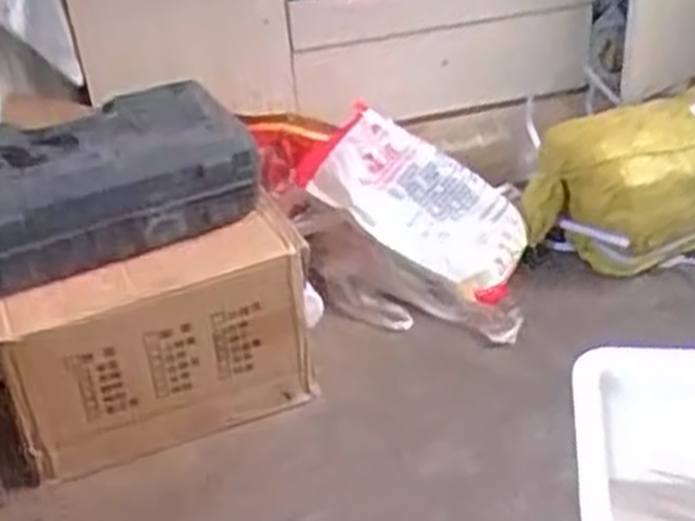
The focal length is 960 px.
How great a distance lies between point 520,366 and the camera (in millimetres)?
1162

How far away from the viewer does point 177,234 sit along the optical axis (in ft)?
3.404

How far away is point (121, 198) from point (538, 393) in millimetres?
500

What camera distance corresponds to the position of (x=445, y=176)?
1.317 m

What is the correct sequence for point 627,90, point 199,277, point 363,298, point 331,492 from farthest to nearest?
point 627,90, point 363,298, point 331,492, point 199,277

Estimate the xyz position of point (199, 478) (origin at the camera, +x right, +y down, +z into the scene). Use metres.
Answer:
(-0.159, 0.234, 1.045)

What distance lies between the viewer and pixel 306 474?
1100 mm

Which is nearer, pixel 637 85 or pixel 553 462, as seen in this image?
pixel 553 462

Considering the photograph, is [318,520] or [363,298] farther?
[363,298]

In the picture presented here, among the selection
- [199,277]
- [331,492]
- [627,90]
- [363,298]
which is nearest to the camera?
[199,277]

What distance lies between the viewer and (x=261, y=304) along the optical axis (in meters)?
1.038

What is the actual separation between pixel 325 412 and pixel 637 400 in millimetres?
528

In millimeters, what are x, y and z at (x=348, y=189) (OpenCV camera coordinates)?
(2, -98, 1322)

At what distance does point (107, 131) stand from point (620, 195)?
68.6 cm

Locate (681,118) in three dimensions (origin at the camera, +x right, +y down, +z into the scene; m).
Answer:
(0.461, -0.197, 1.314)

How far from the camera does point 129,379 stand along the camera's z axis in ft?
3.318

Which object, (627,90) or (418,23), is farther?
(627,90)

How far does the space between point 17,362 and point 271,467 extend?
30.0 centimetres

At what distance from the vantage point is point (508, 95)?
147.3 centimetres

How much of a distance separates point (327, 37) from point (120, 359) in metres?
0.497

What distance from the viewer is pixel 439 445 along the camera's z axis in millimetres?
1087

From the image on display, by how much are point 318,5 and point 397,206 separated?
0.934 ft

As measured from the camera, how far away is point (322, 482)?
1103 mm
